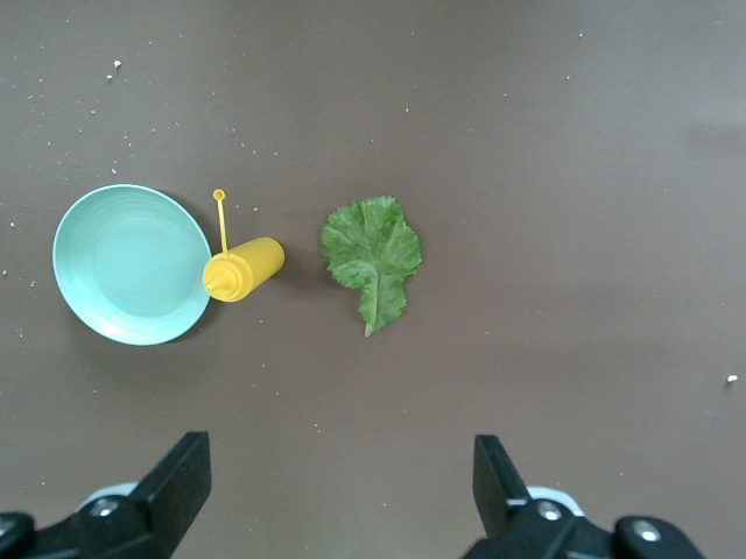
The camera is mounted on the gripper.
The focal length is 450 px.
**x, y, z in centimeters of the leaf relative to the camera (x right, y forward, z up)?**
(-0.9, 54.3, 4.4)

**Give the yellow squeeze bottle's coordinates in the camera frame, in centimeters, with axes x right, y forward, z up.**
(-12.7, 41.3, 1.0)

